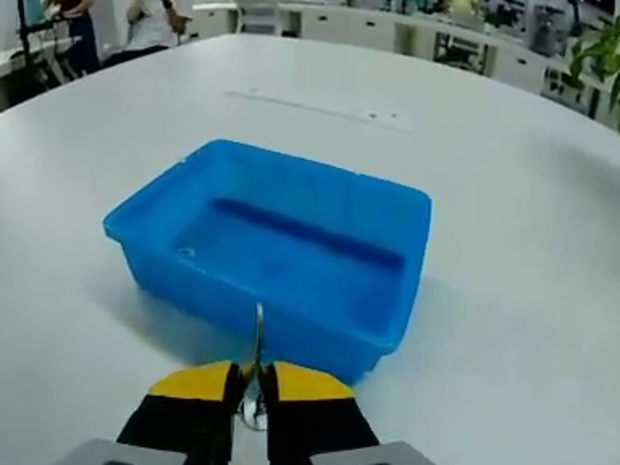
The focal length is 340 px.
Relative to the camera, pixel x=213, y=136 sits at a depth of 37 cm.
Pixel x=394, y=62 is more remote from the camera than pixel x=368, y=267 by 54 cm.
Relative to the camera, pixel x=15, y=309 sits at a depth of 16 cm.
